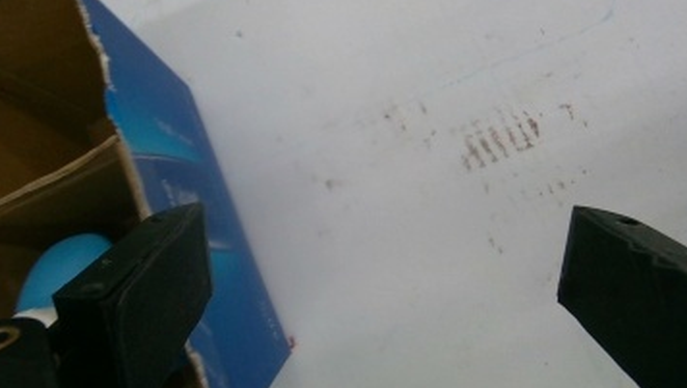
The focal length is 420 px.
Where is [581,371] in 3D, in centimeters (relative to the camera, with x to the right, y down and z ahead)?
(19.5, 14.5, 34.0)

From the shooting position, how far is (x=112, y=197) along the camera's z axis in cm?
26.0

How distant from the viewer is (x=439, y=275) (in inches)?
13.74

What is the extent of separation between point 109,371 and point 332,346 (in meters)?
0.301

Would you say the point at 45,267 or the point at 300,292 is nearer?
the point at 45,267

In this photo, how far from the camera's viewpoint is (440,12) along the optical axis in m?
0.368

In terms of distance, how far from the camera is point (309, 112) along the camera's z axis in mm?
363

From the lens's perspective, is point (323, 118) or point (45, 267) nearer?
point (45, 267)

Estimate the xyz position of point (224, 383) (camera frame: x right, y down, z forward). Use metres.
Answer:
(-0.058, 0.092, 0.201)

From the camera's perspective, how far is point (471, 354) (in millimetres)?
343

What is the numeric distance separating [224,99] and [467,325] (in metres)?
0.282

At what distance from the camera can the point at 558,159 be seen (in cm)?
35.4

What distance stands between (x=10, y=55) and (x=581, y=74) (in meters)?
0.419

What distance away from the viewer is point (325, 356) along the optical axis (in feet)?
1.135

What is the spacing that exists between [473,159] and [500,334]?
0.147 m

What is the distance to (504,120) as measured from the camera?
35.8 cm

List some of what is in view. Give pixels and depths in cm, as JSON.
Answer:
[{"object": "box", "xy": [174, 157], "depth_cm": 25.7}]

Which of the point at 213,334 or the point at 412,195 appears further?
the point at 412,195
